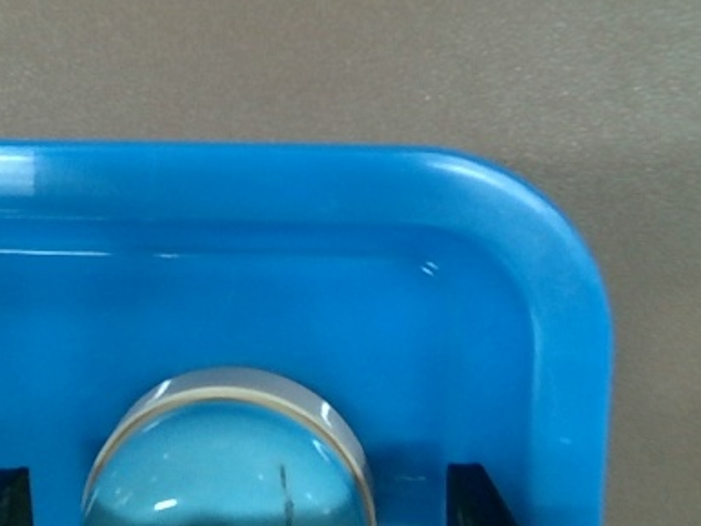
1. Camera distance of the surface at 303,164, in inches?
4.8 in or so.
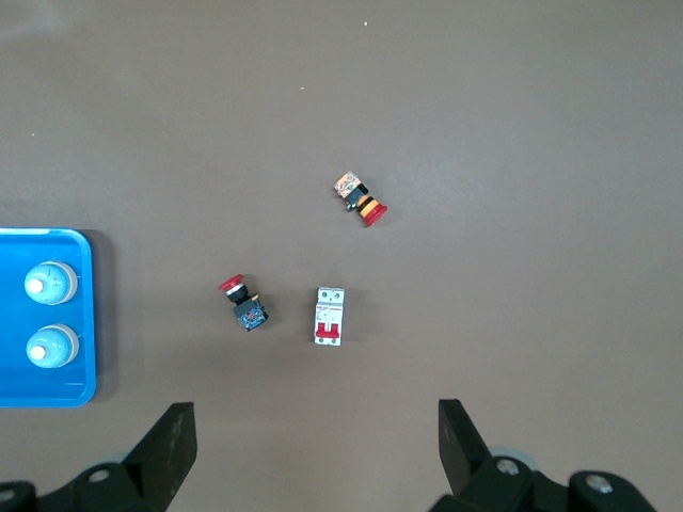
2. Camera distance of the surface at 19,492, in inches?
3.8 in or so.
